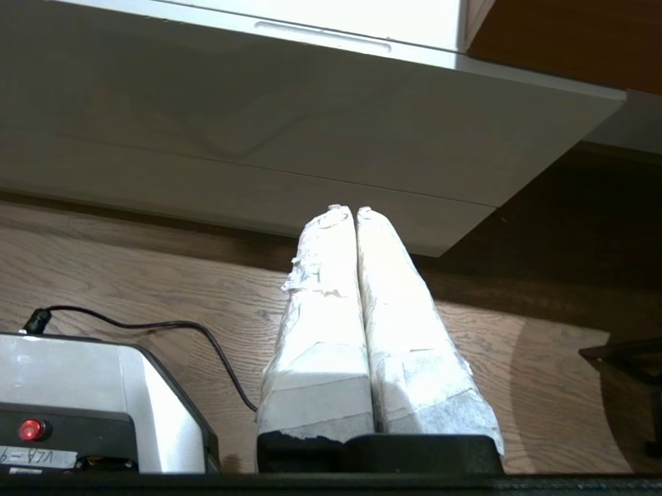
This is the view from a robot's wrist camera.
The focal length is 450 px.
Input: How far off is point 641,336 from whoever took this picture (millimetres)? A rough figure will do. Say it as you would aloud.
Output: nine hundred fifty millimetres
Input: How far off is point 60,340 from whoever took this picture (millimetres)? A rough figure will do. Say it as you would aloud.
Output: five hundred ninety-seven millimetres
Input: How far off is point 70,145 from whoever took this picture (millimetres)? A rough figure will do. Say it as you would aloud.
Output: six hundred twenty-four millimetres
